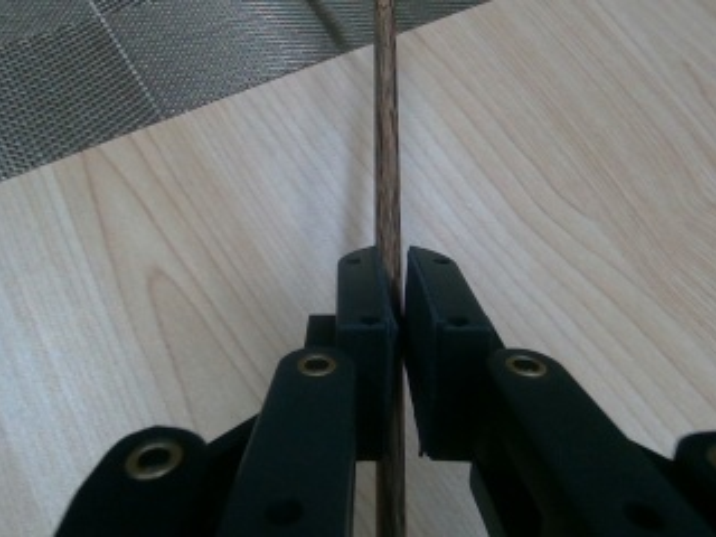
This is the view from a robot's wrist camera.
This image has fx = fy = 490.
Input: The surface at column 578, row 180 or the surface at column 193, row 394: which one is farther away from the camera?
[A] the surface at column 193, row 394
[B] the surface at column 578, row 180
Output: B
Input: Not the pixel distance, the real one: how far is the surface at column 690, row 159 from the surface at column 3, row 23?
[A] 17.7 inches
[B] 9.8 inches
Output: B
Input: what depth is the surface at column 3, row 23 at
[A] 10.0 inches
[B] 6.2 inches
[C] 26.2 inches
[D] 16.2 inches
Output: B
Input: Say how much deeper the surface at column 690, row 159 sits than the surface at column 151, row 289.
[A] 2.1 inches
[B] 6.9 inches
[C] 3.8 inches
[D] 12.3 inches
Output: A
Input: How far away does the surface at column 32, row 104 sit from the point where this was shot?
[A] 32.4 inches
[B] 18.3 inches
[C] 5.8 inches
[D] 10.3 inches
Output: C
